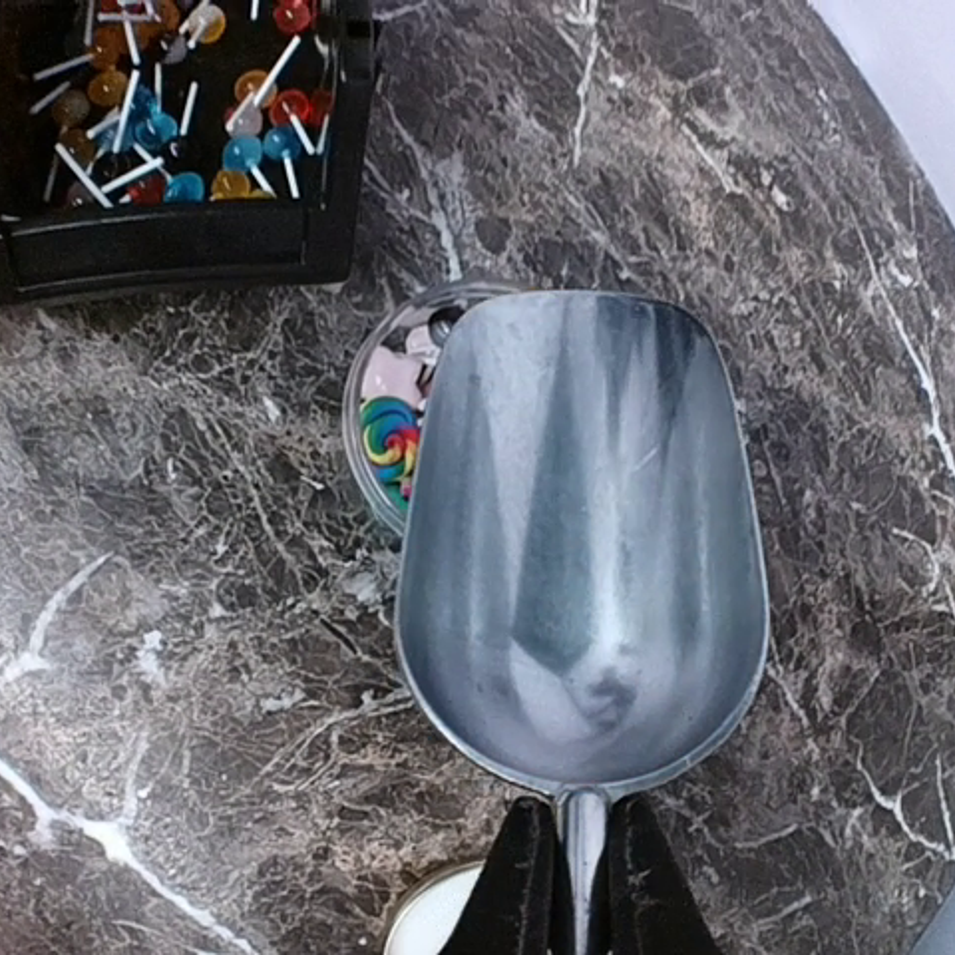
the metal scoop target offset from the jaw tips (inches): 0 right, 1 up, 1 forward
